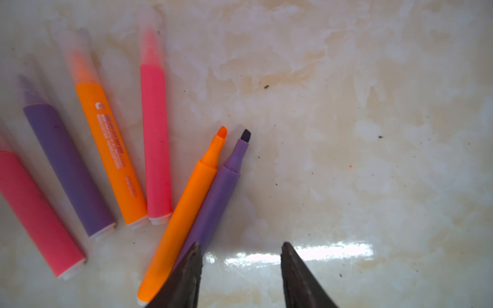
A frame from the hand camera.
Input: If I nudge the uncapped purple pen located at (217,196) away from the capped purple pen located at (69,171), which way does it travel in the photo, right or left?
Output: right
Input: If the gripper slid straight sideways into the outer pink pen located at (35,213), which side of the outer pink pen located at (35,213), as the camera sees it, would not take the hit, left or right?
Output: left
Input: In normalised coordinates running from -1 at the left edge to +1 at the right edge, is the capped purple pen located at (69,171)'s horizontal coordinate negative or positive?
Output: negative
Input: Excluding the object nearer the left edge of the view, which one remains, the uncapped purple pen located at (217,196) or the capped orange pen located at (112,159)?
Output: the uncapped purple pen
Input: To bring the uncapped orange pen located at (181,213) into the middle of the view after focusing on the outer pink pen located at (35,213), should I tell the operator to pan left or right?
Output: right
